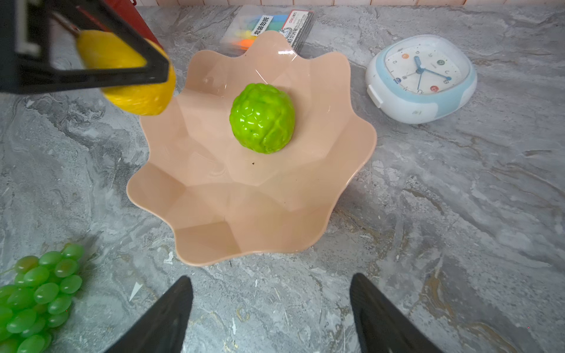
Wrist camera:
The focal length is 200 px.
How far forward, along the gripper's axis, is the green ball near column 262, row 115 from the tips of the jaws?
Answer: The green ball near column 262, row 115: 13.5 centimeters.
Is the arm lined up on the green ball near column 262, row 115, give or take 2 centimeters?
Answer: no
